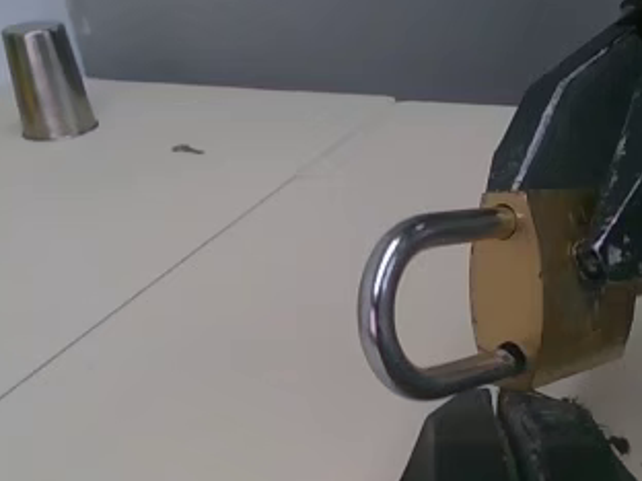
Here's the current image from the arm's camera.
Does the point at (599, 227) appear deeper in the image than the point at (433, 479)? (yes/no)
=> yes
Identify the one closer to the camera: the point at (593, 179) or the point at (33, 124).
=> the point at (593, 179)
Which sits in front relative to the camera, the small golden-brass padlock at pixel (546, 299) or the point at (262, 196)?
=> The small golden-brass padlock at pixel (546, 299), I think.
